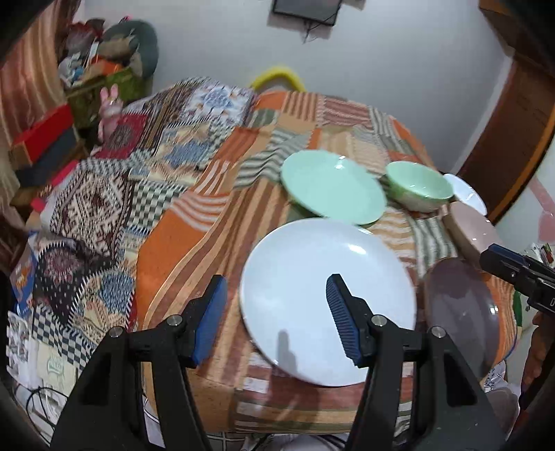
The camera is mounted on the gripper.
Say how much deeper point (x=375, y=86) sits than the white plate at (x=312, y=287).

Behind the white plate at (x=312, y=287), at a greater camera distance, sits point (x=375, y=86), by 102.4 centimetres.

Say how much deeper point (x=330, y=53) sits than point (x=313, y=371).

Behind point (x=313, y=371), at a greater camera distance, sits point (x=330, y=53), by 92.0 centimetres.

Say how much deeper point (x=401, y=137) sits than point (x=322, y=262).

Behind point (x=322, y=262), at a greater camera distance, sits point (x=401, y=137), by 37.7 centimetres.

